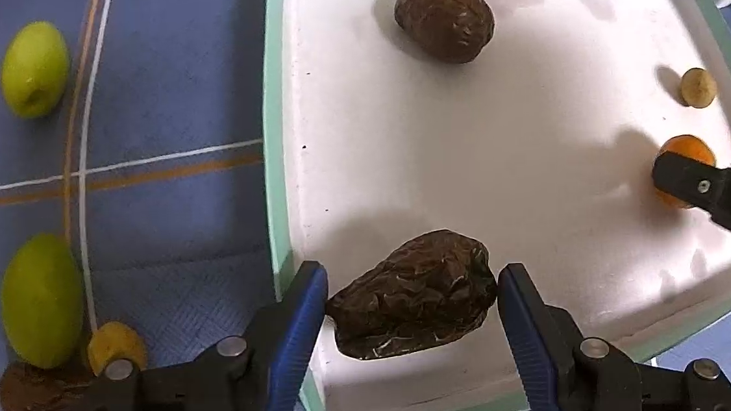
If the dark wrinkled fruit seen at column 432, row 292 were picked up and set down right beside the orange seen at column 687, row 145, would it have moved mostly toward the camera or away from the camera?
away from the camera
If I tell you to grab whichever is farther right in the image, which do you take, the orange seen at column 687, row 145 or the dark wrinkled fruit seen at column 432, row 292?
the orange
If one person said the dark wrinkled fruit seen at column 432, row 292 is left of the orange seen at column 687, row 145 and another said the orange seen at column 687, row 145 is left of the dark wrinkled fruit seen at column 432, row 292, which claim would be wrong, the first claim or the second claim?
the second claim
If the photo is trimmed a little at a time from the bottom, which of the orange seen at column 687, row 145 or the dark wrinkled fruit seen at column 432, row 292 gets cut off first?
the dark wrinkled fruit
